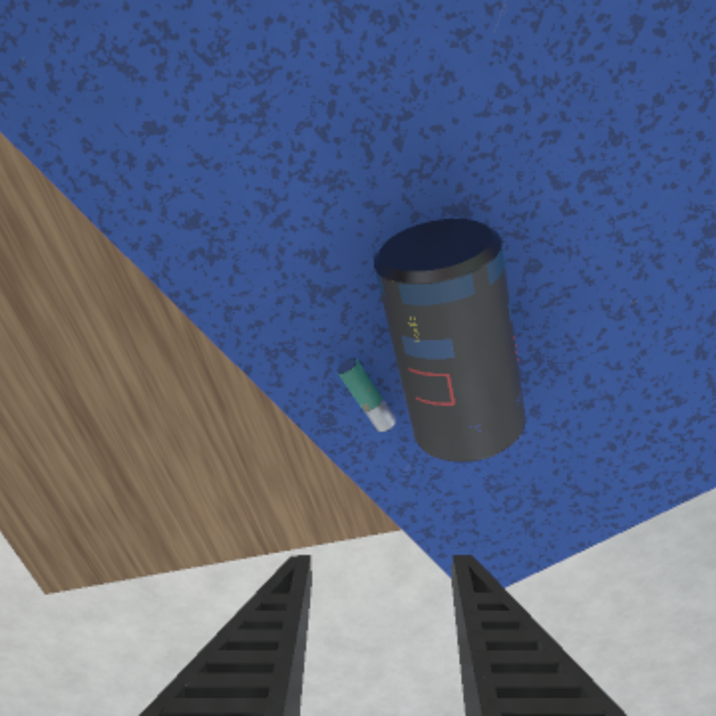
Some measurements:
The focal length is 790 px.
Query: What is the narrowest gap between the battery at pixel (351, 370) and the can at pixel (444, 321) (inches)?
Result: 0.7 inches
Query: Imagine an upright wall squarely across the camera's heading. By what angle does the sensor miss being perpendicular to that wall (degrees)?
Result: 33 degrees
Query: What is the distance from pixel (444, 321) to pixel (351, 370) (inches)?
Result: 3.8 inches
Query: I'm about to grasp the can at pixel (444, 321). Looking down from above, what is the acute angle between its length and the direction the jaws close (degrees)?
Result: 78 degrees
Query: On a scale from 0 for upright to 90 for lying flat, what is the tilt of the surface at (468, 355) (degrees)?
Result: 79 degrees
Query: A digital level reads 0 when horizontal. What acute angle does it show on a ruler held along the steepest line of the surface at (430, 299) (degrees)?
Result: 12 degrees
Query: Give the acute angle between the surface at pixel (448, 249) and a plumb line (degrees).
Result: 0 degrees
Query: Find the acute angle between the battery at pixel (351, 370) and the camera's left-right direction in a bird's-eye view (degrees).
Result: 60 degrees
